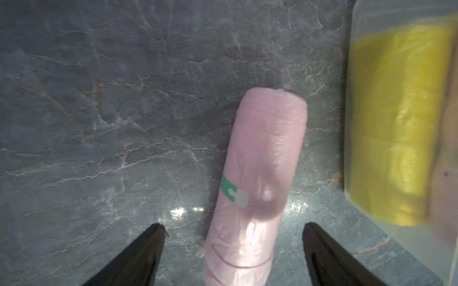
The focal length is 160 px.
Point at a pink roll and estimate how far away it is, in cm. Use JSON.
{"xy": [264, 148], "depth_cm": 9.4}
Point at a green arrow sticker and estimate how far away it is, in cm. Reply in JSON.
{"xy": [239, 197], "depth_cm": 10.1}
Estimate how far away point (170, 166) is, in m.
0.13
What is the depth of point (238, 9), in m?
0.12
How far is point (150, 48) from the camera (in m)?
0.12
